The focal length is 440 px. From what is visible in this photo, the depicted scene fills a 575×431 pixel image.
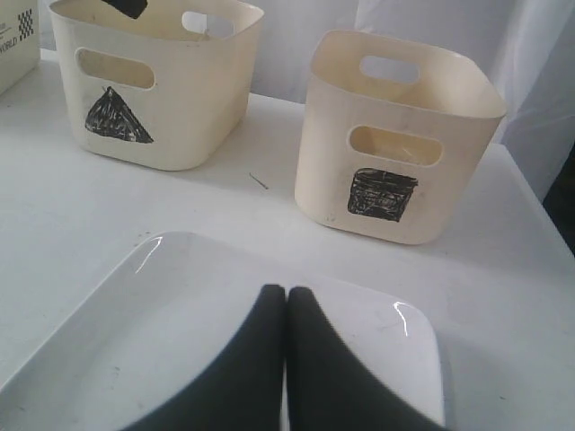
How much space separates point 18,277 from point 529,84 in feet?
2.384

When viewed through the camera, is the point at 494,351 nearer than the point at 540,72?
Yes

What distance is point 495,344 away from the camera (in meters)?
0.361

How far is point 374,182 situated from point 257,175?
0.569ft

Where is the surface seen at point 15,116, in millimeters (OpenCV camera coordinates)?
(-342, -105, 564)

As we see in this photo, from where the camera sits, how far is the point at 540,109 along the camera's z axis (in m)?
0.716

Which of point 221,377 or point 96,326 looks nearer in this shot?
point 221,377

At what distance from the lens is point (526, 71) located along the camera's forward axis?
2.281 ft

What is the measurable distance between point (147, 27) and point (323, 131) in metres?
0.379

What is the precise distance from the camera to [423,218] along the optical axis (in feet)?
1.385

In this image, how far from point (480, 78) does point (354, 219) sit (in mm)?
211

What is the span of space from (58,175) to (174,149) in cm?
12.2

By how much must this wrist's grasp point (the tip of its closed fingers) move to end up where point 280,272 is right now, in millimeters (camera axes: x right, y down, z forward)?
(-5, 33, 268)

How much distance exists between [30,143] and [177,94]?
206 mm

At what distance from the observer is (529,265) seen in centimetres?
45.9

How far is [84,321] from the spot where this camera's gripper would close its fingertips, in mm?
240

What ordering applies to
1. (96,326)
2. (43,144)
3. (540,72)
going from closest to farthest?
(96,326) < (43,144) < (540,72)

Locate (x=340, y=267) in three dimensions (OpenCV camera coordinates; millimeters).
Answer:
(50, 64, 413)

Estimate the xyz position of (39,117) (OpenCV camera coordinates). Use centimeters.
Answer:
(-31.6, -10.5, 57.1)

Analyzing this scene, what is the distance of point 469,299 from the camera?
1.319 feet

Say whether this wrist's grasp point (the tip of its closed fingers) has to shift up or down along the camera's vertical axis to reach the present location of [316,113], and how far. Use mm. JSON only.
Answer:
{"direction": "up", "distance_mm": 106}

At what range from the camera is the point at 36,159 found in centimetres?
49.0

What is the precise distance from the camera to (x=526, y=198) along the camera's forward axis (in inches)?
22.80

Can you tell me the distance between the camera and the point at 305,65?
0.768 meters

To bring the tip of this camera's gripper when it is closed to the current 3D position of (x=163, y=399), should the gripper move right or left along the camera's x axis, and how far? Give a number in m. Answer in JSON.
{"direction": "left", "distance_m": 0.077}

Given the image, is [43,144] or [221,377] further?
[43,144]

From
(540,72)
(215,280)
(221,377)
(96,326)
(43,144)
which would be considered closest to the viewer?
(221,377)
